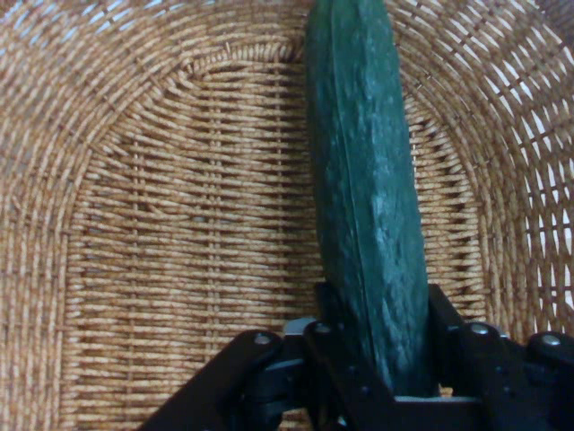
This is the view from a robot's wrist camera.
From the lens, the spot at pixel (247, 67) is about 23.8 cm away.
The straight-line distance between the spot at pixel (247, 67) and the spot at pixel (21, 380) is 15.4 cm.
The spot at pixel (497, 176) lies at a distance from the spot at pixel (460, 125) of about 2.6 cm.
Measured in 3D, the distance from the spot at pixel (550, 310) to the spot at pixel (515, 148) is 6.4 cm.
